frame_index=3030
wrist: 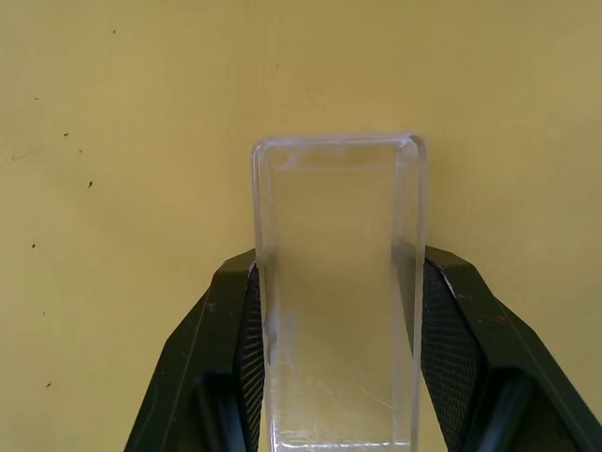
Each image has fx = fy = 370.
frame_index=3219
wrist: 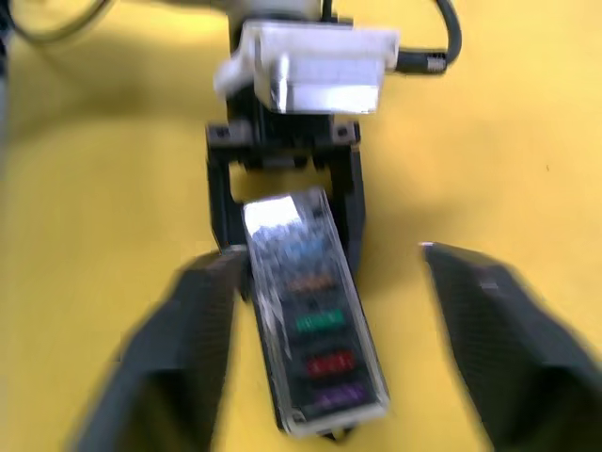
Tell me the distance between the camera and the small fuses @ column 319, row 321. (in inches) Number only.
5.6
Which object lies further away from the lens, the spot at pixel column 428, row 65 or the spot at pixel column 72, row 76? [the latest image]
spot at pixel column 72, row 76
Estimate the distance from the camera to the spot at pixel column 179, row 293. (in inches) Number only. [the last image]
2.9
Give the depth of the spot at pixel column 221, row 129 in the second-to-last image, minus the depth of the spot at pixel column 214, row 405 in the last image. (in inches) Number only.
0.8
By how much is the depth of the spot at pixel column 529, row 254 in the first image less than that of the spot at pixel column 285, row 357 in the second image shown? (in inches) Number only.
1.5
